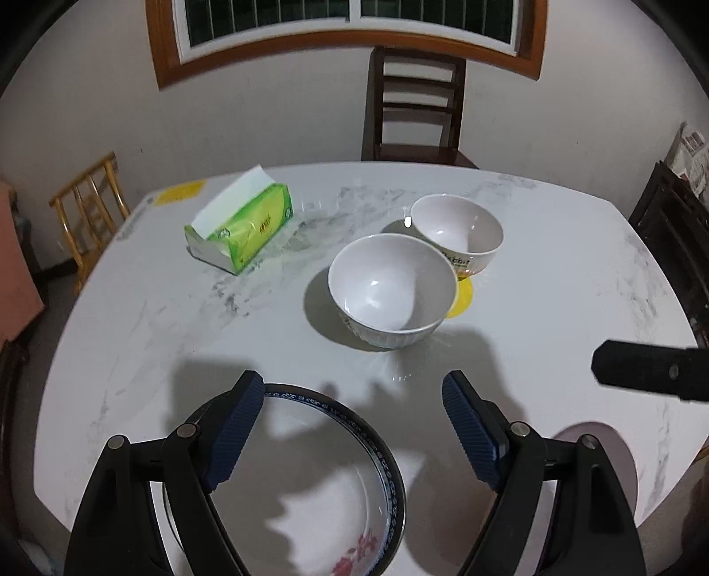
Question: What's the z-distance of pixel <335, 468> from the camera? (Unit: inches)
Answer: Approximately 7 in

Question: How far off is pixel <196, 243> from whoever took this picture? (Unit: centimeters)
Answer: Approximately 30 cm

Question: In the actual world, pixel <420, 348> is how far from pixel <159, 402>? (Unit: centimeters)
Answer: Approximately 28 cm

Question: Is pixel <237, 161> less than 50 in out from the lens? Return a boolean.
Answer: True

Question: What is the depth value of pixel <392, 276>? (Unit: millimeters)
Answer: Approximately 292 mm

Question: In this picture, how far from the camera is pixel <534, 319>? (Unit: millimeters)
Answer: Approximately 276 mm

